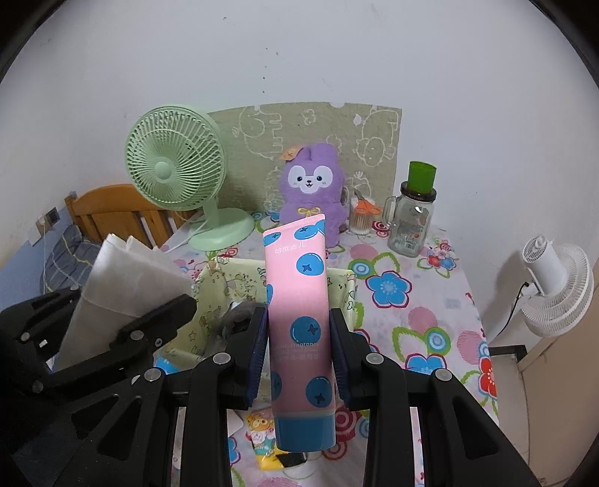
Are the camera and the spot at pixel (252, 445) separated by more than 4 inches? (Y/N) Y
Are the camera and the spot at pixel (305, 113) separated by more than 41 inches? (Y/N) N
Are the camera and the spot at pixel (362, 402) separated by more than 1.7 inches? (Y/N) Y
